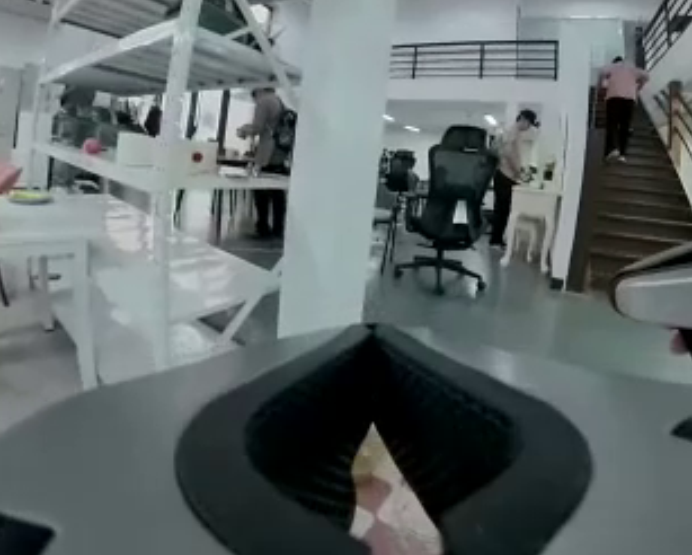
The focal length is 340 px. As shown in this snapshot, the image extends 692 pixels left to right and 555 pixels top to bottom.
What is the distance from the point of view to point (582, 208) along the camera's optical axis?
2245mm

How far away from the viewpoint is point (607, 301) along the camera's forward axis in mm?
2288

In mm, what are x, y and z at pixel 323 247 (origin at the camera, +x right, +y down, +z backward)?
(-75, -98, -1128)

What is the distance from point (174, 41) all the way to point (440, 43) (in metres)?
6.545

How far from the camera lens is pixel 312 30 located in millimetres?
955

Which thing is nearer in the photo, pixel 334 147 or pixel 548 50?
pixel 334 147

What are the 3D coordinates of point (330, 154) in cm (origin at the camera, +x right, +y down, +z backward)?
(-5.4, -38.6, -103.0)

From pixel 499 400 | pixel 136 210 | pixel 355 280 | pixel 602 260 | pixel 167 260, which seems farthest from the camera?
pixel 602 260

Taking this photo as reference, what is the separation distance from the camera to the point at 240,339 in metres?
1.690

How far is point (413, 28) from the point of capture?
5.507 metres

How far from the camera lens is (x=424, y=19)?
17.539 ft

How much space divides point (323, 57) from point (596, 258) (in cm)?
275.6

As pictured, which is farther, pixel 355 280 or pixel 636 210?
pixel 636 210

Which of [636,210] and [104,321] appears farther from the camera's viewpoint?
[636,210]

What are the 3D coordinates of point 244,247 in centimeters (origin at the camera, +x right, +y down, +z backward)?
(-93.2, -25.3, -311.1)

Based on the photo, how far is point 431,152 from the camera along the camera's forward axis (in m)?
2.089

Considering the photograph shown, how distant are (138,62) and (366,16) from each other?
97.9 centimetres

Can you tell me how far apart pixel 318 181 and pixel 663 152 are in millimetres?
4737

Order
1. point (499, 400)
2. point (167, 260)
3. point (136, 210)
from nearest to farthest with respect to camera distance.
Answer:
point (499, 400)
point (167, 260)
point (136, 210)

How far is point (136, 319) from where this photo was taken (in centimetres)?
101.4

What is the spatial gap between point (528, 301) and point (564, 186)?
3.370ft

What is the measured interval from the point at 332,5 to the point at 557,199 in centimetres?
267.5

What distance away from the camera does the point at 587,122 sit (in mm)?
2069
